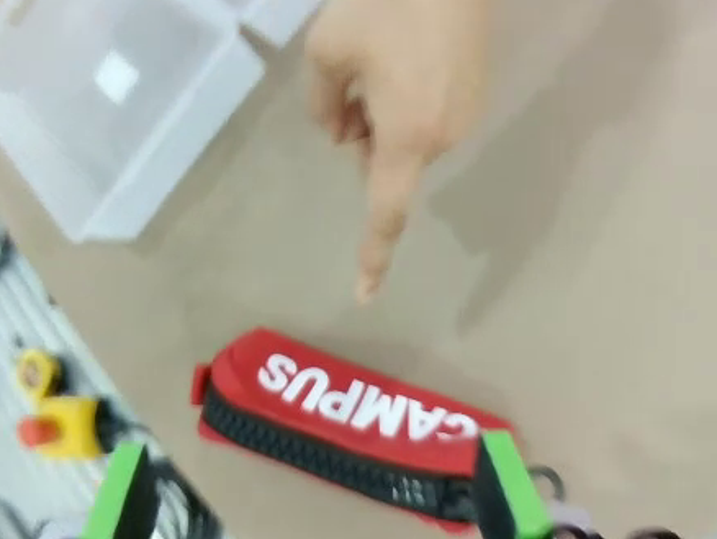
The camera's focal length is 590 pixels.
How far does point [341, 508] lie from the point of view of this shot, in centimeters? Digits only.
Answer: 42.0
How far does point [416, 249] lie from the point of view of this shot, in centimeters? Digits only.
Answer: 42.4
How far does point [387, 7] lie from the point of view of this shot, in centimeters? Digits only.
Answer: 24.7
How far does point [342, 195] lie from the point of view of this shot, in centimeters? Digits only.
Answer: 44.4
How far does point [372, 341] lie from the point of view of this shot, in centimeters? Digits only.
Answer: 42.7
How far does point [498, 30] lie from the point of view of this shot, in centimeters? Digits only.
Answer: 42.0
